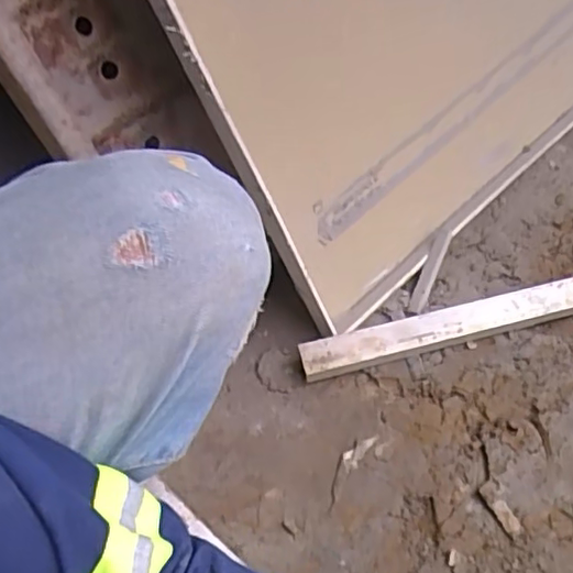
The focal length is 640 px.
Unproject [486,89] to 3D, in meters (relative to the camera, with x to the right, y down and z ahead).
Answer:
(0.263, -0.251, 0.816)

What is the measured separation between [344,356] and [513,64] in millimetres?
456

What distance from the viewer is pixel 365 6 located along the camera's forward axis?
0.695 metres

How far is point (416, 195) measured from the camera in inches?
31.05

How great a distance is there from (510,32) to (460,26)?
9.2 cm

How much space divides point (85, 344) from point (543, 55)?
0.793 m

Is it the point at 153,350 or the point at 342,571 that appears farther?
the point at 342,571

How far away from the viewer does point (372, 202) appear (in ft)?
2.439

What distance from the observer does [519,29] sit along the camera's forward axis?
2.699 feet

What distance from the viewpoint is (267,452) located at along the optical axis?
67.1 centimetres

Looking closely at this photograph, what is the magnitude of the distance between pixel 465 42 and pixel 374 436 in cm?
49.0

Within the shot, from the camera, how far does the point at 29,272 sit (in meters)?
0.294

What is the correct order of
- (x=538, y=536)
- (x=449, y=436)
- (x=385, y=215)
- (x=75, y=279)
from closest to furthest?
(x=75, y=279) < (x=538, y=536) < (x=449, y=436) < (x=385, y=215)

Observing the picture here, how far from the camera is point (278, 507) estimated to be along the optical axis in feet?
2.090

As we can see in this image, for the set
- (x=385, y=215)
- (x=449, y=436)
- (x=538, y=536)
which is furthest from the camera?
(x=385, y=215)

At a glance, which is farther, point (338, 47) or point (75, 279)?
point (338, 47)

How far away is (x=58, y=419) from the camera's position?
1.022 feet

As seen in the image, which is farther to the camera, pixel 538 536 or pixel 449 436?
pixel 449 436

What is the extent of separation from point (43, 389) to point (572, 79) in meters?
0.867

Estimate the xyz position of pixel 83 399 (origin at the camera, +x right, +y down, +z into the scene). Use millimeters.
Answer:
(-92, 55, 312)

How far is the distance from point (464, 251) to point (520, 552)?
1.265 ft

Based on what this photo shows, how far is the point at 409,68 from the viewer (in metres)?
0.748

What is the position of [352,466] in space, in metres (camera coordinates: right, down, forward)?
(0.073, 0.193, 0.658)
